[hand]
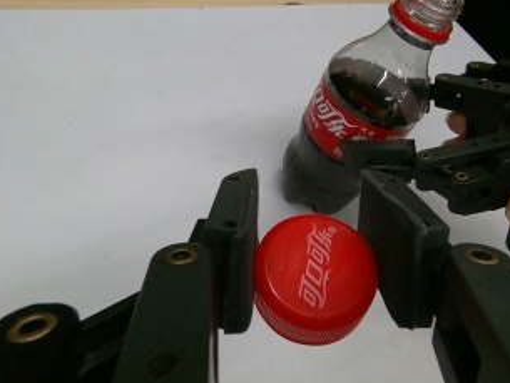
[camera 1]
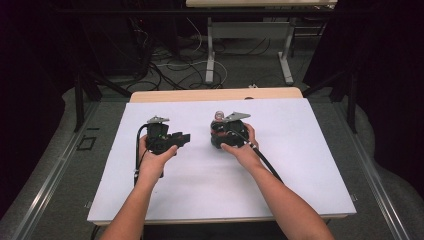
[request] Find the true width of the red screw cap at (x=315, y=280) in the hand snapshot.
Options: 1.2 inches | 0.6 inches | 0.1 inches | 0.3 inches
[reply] 1.2 inches
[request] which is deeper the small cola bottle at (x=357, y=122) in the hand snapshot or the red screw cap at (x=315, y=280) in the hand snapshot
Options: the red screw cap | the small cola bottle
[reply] the small cola bottle
